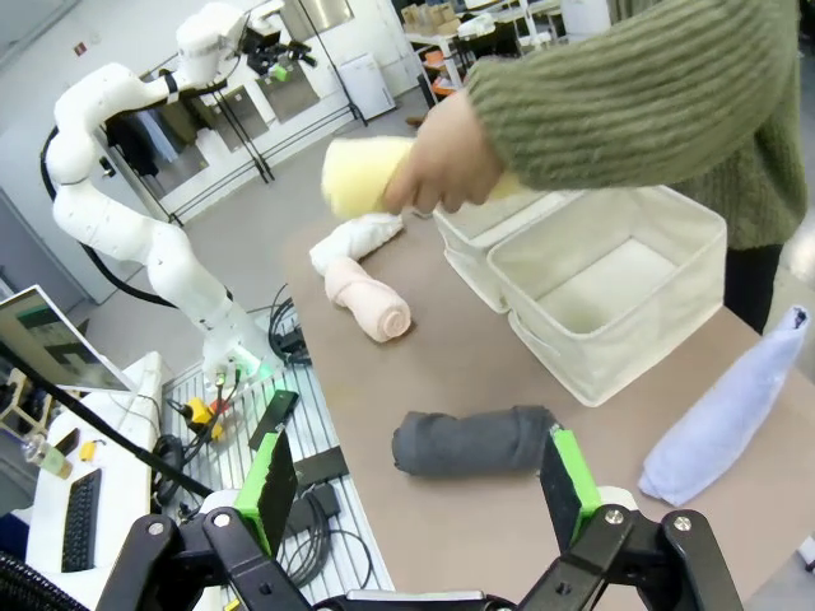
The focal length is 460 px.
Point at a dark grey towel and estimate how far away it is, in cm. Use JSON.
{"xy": [497, 442], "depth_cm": 51.0}
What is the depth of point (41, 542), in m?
0.858
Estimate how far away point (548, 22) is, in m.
2.864
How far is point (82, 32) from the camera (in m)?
2.806
